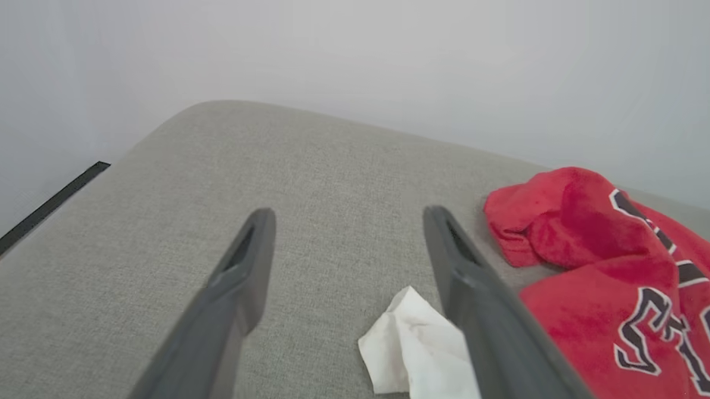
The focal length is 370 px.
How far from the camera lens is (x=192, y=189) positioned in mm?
340

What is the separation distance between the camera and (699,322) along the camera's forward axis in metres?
0.245

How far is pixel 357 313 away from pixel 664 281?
210mm

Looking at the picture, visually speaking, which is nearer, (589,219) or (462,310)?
(462,310)

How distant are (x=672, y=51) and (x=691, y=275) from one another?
42.2cm

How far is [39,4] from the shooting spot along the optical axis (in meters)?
0.552

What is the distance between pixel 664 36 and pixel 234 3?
0.626m

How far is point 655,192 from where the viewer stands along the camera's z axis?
0.654 metres

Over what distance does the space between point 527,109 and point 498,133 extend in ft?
0.192

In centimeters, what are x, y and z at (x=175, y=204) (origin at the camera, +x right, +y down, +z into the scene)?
(-15.7, 0.5, 32.5)

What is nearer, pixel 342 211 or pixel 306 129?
pixel 342 211

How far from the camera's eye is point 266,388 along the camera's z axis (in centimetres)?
22.4

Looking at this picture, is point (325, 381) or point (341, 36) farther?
point (341, 36)

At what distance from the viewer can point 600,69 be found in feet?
1.750

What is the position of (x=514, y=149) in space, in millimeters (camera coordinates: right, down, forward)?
(275, -85, 635)

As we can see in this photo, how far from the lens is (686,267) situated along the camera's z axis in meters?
0.265

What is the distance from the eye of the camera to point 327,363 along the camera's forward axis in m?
0.239

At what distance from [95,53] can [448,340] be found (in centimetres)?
72.9

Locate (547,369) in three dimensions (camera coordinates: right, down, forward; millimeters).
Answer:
(31, 27, 61)

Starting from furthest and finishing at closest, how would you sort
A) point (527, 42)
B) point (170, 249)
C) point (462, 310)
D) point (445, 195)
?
point (527, 42), point (445, 195), point (170, 249), point (462, 310)

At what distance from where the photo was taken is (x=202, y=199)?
330 mm

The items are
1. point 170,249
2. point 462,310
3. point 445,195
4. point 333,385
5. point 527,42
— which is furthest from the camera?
point 527,42

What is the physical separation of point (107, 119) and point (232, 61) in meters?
0.315
